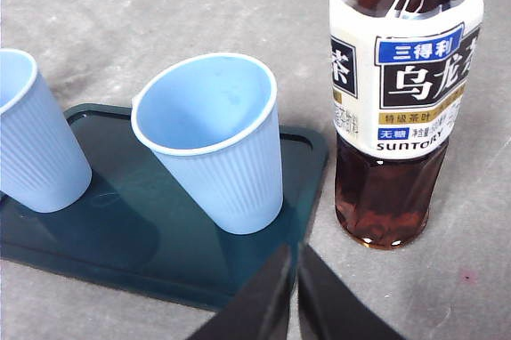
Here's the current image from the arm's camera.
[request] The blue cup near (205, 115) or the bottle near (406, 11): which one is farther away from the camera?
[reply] The blue cup
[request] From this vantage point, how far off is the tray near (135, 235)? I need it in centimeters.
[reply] 30.6 centimeters
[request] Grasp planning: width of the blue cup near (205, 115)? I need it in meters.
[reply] 0.078 meters
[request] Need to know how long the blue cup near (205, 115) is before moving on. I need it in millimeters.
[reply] 110 millimeters
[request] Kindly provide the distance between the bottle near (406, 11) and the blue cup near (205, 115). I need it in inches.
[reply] 6.7 inches
